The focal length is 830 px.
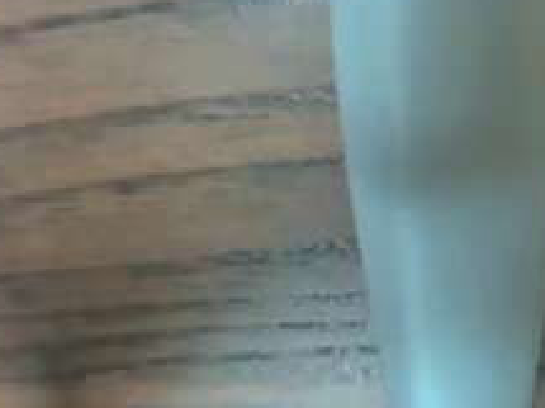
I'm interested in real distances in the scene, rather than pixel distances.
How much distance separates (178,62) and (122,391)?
0.141 ft

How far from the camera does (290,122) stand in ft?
0.282

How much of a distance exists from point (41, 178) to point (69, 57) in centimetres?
1.4

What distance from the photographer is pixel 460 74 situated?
0.073 metres

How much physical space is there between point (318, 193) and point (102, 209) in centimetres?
2.4

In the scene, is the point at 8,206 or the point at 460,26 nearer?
the point at 460,26

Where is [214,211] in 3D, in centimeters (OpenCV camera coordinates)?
(-0.6, 0.1, 9.2)

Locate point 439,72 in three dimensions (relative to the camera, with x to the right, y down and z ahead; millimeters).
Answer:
(15, -12, 74)

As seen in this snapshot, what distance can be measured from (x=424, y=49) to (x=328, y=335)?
0.037 m

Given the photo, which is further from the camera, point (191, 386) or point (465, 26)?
point (191, 386)

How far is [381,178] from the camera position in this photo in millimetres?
80

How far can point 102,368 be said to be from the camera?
104 mm

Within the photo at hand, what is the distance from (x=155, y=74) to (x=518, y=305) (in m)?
0.044

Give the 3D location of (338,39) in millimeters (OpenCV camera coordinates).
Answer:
(7, -16, 79)

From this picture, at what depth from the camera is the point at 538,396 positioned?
0.092m

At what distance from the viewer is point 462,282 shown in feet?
0.270

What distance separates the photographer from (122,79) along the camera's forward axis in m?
0.088

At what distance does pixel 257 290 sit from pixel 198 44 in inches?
1.10

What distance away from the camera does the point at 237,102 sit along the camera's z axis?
0.283ft

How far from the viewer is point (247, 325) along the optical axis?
0.318 ft
